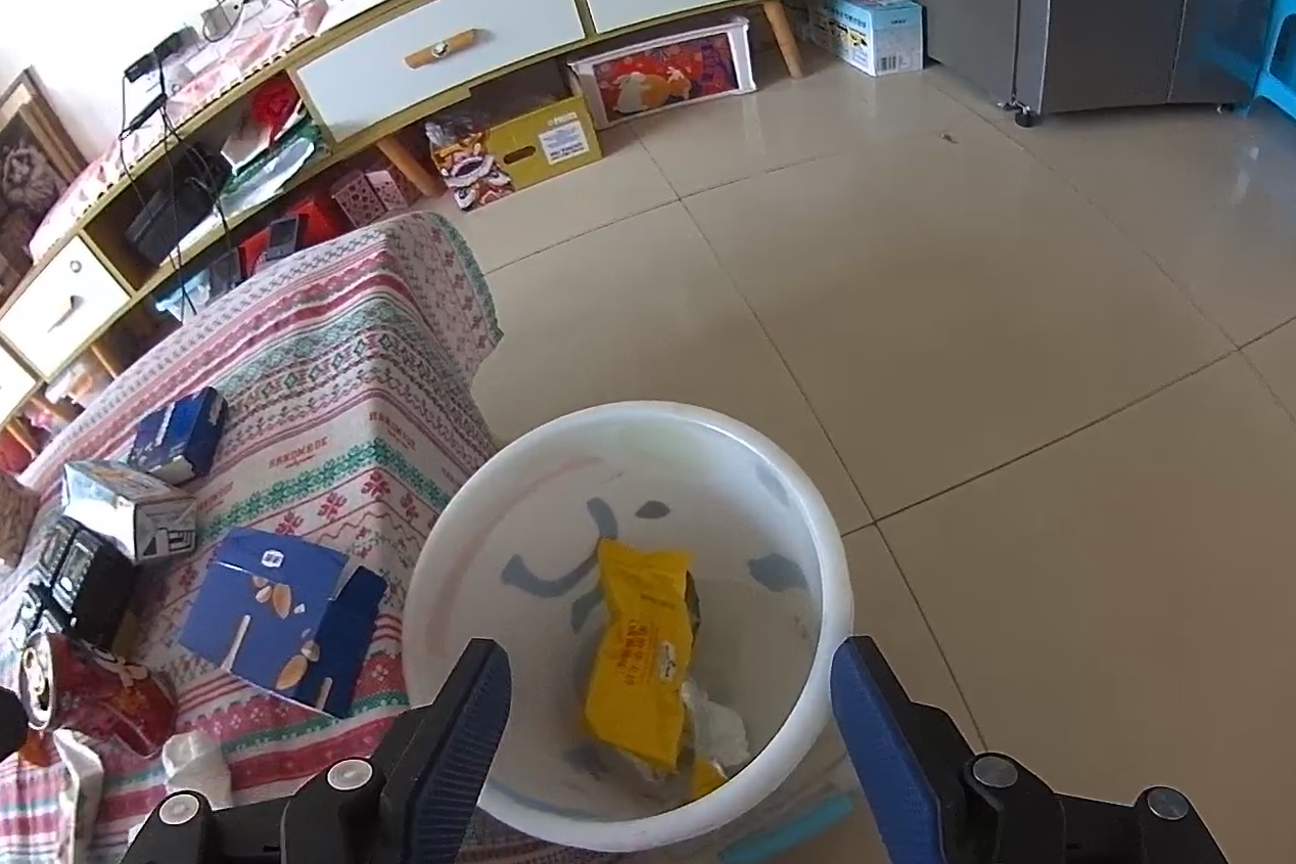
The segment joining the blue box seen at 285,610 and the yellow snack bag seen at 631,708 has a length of 187mm.
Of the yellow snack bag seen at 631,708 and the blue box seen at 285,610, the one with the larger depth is the yellow snack bag.
